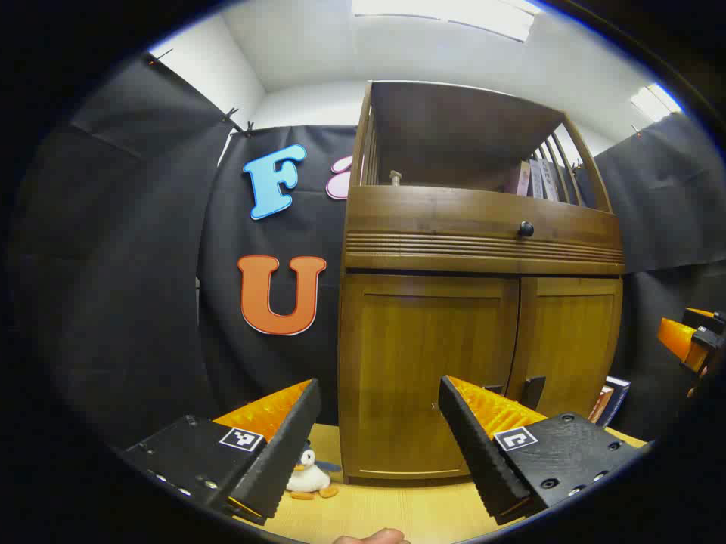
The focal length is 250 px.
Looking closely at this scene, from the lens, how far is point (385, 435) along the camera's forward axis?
309mm

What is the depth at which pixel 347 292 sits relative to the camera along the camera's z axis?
32.5cm

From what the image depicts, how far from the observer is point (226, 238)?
2.314ft

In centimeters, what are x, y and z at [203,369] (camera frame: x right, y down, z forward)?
(-52.4, 35.0, 59.6)

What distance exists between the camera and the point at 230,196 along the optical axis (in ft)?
2.360

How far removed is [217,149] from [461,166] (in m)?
0.850

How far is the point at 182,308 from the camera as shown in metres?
0.559

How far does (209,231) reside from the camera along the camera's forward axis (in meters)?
0.678

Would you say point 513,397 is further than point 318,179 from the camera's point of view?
No

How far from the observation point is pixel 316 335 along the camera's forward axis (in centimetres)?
71.1

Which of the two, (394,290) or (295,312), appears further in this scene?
(295,312)

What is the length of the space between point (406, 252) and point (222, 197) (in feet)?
2.372

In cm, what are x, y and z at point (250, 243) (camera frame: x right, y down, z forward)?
(-37.5, -10.6, 73.9)

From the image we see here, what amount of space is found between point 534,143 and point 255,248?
994 mm

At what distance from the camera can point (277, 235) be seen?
29.65 inches

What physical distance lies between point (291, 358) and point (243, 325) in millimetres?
196

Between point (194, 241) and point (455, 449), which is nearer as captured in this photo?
point (455, 449)
